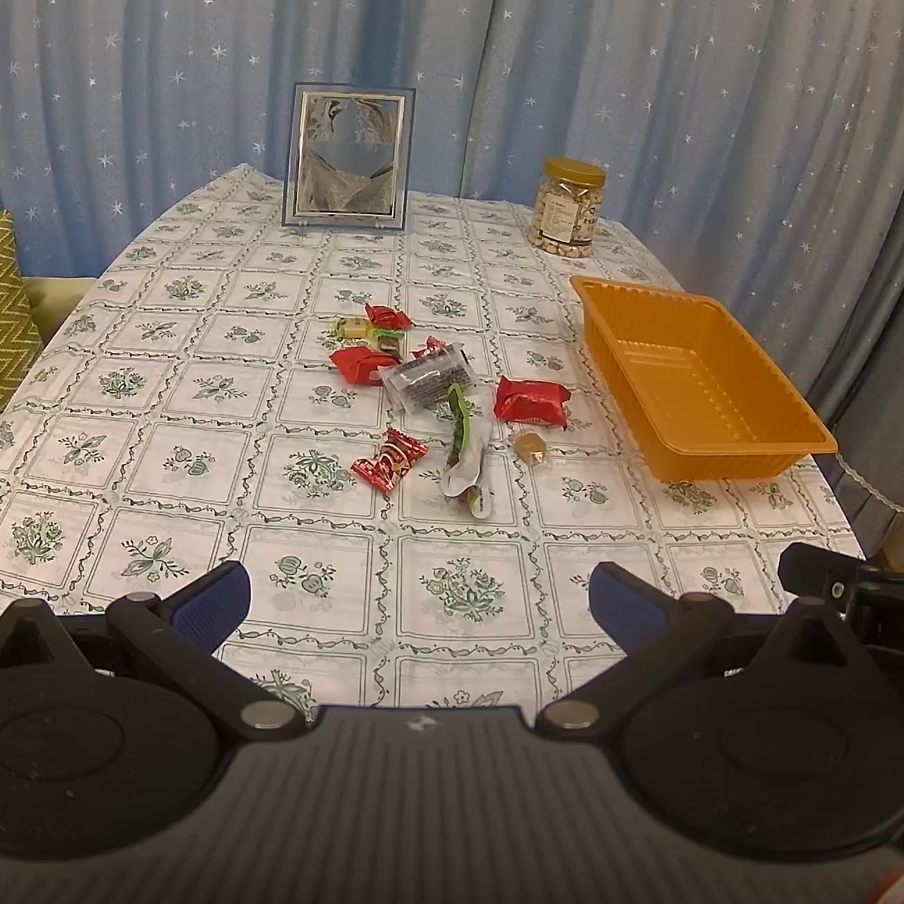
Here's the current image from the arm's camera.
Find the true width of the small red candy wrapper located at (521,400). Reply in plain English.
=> Roughly 35 mm.
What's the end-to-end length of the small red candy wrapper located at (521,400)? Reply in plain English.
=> Looks like 57 mm.
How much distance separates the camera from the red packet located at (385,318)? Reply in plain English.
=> Estimated at 514 mm.
